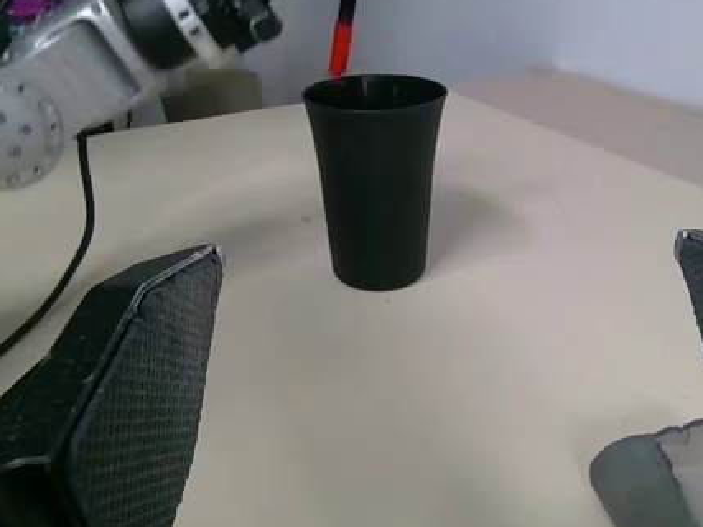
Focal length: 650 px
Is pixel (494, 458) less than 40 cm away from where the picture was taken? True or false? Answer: True
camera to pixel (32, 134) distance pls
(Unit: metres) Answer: Approx. 0.31 m
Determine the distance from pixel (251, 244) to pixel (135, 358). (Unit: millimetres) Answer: Approx. 383 mm
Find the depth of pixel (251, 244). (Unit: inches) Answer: Approx. 18 in
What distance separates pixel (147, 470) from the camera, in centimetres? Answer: Approx. 7 cm
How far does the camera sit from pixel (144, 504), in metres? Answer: Approx. 0.07 m
